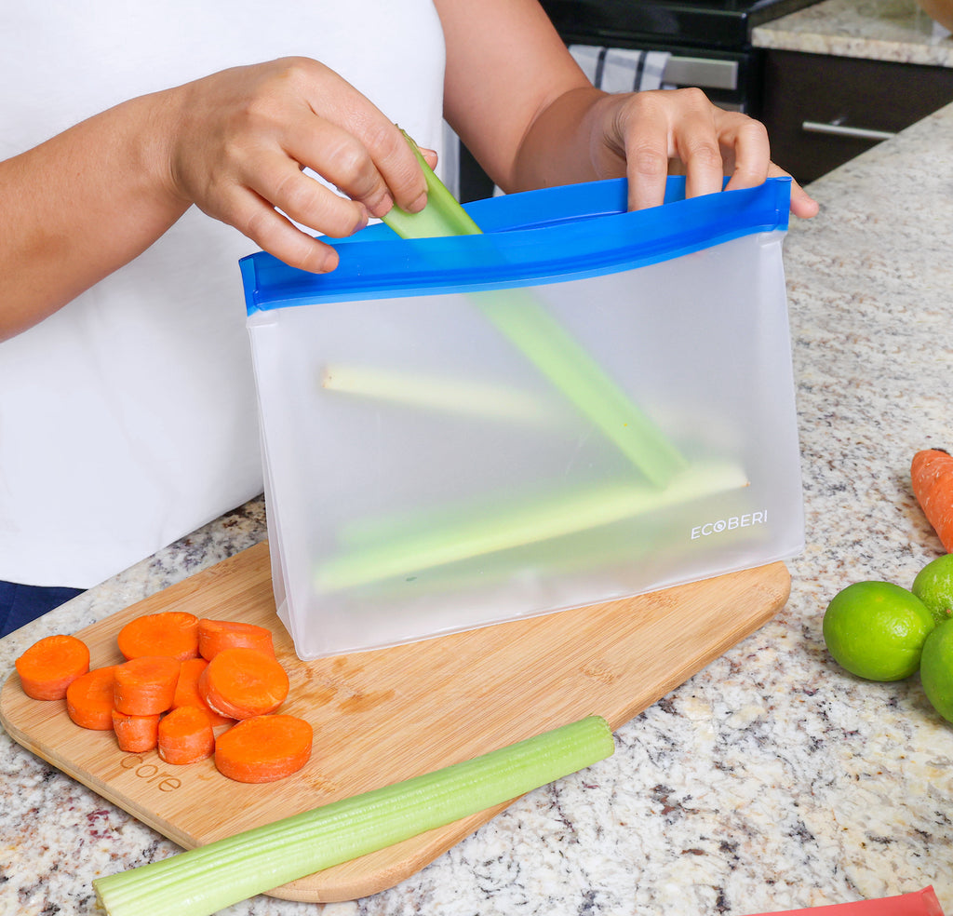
Input: How wide does the reusable storage bag at pixel (527, 411) measure? Answer in a sentence.
Output: It's about 25.3 cm across.
Input: How much does the celery stick at pixel (519, 527) measure along its longest side? Answer in a sentence.
Output: It's about 20.9 cm long.
Input: I need to know which is larger in reality, the blue zipper seal or the carrot slice at pixel (264, 748). Answer in a sentence.
Output: The blue zipper seal is physically larger.
Input: Straight-line distance, the celery stick at pixel (519, 527) to the green lime at pixel (877, 630)? Tell me briefly.
Output: 17.0 cm or so.
Input: is the green lime at pixel (877, 630) over 3 cm wide
Return a boolean.
Output: true
